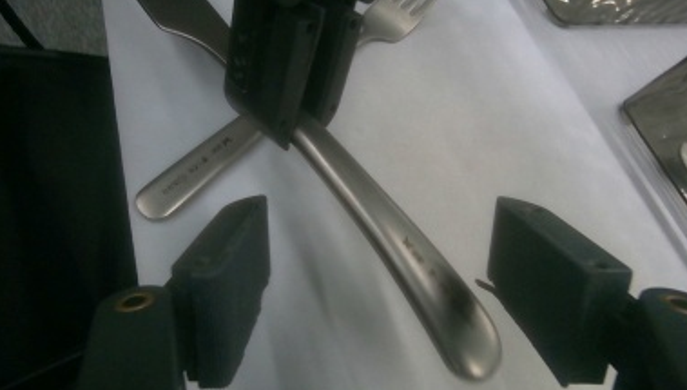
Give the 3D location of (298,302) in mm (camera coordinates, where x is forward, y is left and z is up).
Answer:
(127, 15, -34)

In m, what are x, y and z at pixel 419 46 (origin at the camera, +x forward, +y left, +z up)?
(0.195, -0.038, 0.074)

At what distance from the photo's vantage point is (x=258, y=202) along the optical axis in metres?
0.09

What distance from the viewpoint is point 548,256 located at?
0.07 meters

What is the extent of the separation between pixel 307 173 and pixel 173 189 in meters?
0.05

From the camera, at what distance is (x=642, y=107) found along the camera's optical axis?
210 millimetres

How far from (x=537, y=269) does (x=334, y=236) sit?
0.07 m

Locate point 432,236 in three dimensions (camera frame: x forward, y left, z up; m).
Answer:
(0.152, -0.034, -0.016)

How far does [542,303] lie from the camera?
7.7 cm

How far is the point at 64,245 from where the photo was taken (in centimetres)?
15.1

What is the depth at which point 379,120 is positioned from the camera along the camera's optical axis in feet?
0.55

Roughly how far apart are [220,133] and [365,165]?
56 mm

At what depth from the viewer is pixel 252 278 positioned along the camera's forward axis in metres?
0.08

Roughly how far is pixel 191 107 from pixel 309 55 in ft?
0.26

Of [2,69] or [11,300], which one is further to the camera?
[2,69]

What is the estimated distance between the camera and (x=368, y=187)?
10.2cm

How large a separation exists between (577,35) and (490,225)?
0.529 feet

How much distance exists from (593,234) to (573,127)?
6.0 centimetres

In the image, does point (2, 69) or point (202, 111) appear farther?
point (2, 69)

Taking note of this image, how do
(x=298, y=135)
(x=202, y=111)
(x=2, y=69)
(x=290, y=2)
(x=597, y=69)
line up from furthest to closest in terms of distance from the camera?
(x=597, y=69)
(x=2, y=69)
(x=202, y=111)
(x=298, y=135)
(x=290, y=2)

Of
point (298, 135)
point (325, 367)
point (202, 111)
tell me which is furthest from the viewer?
point (202, 111)

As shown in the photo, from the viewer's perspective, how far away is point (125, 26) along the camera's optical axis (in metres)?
0.15

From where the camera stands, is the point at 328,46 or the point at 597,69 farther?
the point at 597,69
